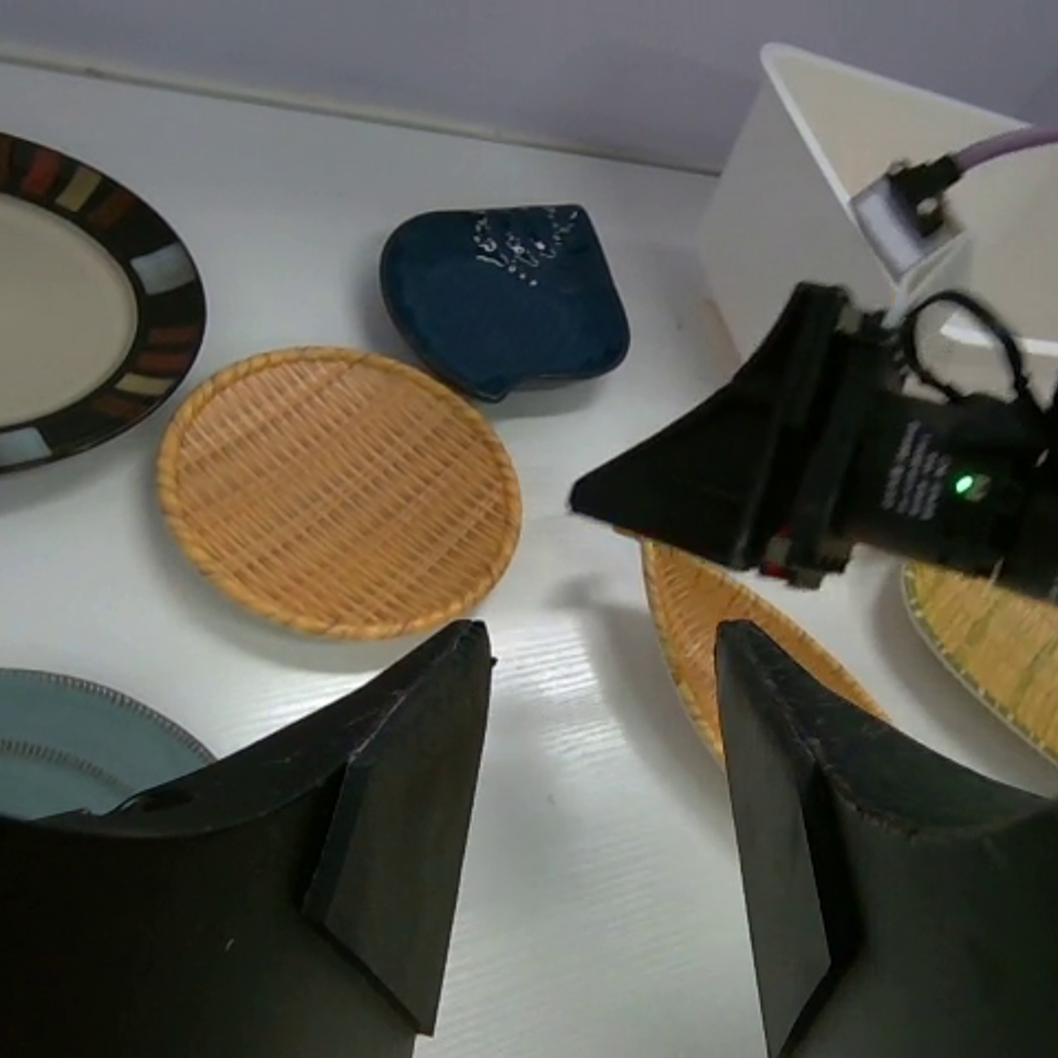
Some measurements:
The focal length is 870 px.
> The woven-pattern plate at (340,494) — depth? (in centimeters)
around 43.9 cm
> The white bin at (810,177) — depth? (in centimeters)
around 52.2 cm
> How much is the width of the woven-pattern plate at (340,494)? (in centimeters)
around 17.3 cm
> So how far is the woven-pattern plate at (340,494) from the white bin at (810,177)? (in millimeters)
around 334 mm
